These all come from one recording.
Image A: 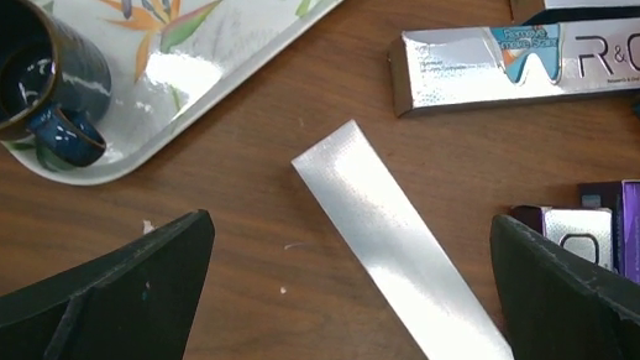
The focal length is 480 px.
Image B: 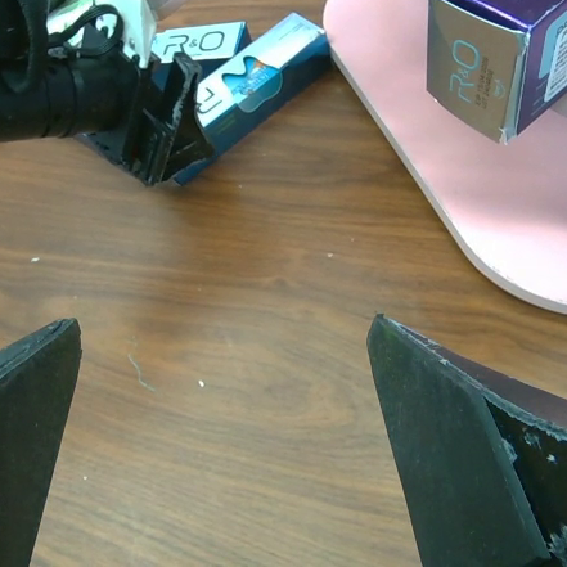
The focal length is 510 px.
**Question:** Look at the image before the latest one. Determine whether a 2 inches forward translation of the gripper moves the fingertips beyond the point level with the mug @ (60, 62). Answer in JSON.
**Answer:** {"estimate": false}

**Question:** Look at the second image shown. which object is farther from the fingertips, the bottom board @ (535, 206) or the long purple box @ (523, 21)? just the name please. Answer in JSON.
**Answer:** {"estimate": "bottom board"}

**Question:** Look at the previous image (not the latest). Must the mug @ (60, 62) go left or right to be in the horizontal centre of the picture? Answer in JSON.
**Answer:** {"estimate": "right"}

